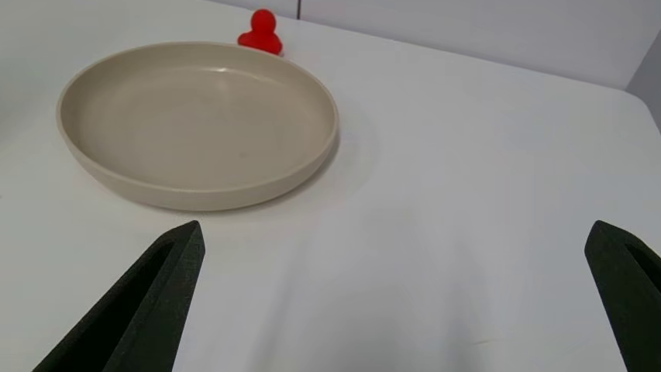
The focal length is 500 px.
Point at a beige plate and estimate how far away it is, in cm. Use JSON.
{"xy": [197, 124], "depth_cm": 41.7}
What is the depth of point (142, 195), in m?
0.331
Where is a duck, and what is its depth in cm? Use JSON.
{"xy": [260, 32], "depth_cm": 50.1}
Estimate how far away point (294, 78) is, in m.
0.456
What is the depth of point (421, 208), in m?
0.391
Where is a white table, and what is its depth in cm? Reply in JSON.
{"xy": [508, 210], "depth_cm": 40.5}
